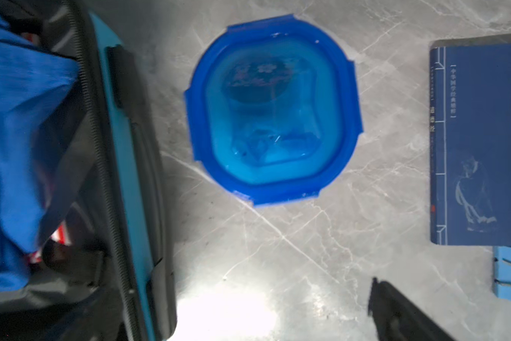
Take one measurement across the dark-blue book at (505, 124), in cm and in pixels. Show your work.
Real size ≈ 18.5 cm
Edges: (505, 44), (507, 245)
Size in pixels = √((507 − 505)² + (245 − 44)²) = 201 px
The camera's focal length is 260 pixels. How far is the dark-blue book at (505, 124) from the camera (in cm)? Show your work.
Distance from the camera = focal length × real size / size in pixels = 260 × 18.5 / 201 = 23.9 cm
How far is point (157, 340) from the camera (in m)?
0.192
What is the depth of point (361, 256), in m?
0.271
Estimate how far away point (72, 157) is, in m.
0.201
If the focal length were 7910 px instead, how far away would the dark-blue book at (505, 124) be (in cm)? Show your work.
Distance from the camera = focal length × real size / size in pixels = 7910 × 18.5 / 201 = 728.0 cm
